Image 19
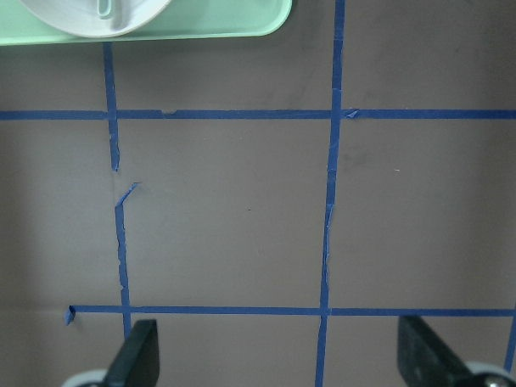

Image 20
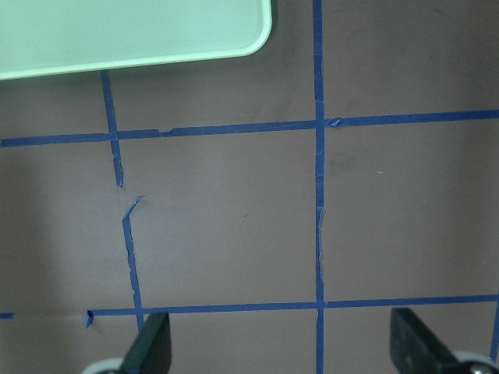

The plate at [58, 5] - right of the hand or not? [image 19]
no
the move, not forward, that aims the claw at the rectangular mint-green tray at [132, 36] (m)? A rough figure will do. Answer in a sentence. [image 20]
Move 0.14 meters to the left and 0.20 meters up to align with the rectangular mint-green tray at [132, 36].
